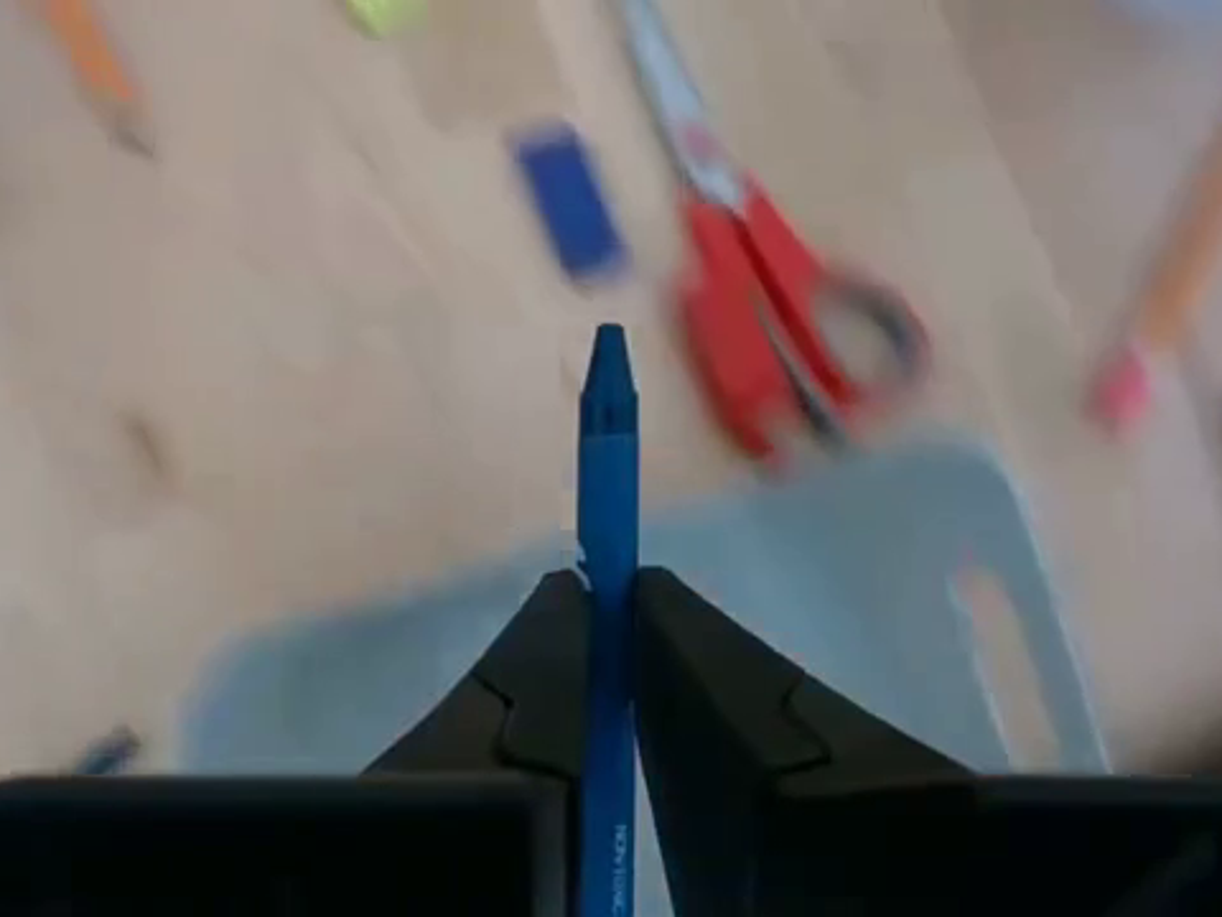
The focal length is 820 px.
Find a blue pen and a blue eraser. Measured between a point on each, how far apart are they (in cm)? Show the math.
Blue pen: pixel (602, 513), depth ≈ 10.1 cm
Blue eraser: pixel (571, 199), depth ≈ 26.4 cm
Offset across the image ≈ 9.1 cm
Depth offset = 26.4 - 10.1 = 16.3 cm
Straight-line distance = √(offset across the image² + depth offset²) = √(9.1² + 16.3²) = 18.7 cm
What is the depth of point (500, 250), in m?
0.260
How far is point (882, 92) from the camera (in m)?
0.284
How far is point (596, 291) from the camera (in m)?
0.262
